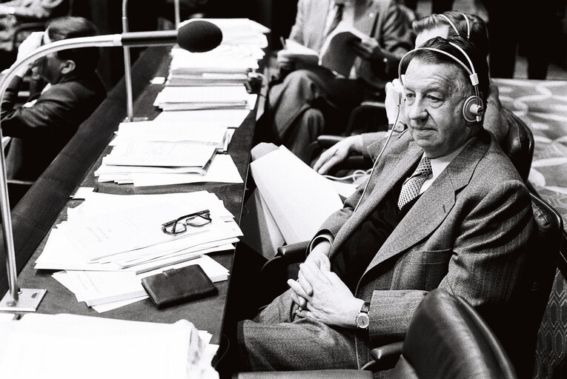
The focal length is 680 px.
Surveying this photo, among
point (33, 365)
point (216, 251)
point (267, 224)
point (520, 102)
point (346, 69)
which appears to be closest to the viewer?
point (33, 365)

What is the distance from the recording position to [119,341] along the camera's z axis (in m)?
1.21

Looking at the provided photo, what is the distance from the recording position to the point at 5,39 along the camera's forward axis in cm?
512

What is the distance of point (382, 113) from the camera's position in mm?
3279

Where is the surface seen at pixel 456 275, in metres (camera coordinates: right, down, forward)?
(0.39, 0.19, 1.53)

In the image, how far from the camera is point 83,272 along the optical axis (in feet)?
4.96

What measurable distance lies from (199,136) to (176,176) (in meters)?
0.32

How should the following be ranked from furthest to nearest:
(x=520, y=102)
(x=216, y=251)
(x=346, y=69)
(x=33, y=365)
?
(x=520, y=102), (x=346, y=69), (x=216, y=251), (x=33, y=365)

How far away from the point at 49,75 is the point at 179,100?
700mm

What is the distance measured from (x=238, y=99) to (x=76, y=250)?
1329 millimetres

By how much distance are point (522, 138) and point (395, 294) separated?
2.85ft

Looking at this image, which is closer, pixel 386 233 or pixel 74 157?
pixel 386 233

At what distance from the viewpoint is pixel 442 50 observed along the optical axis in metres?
1.66

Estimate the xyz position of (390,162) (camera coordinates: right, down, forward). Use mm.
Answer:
(317, -80, 2012)

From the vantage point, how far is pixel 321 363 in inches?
64.2

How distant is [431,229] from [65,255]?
33.6 inches

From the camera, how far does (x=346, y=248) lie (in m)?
1.88

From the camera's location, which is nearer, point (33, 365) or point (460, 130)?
point (33, 365)

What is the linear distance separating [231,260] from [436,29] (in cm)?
119

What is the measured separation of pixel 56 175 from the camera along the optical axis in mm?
2213

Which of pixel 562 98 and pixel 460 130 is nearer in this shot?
pixel 460 130

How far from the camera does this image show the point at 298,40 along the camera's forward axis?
413 centimetres

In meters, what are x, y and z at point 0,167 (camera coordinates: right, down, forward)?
(-0.56, -0.04, 1.34)
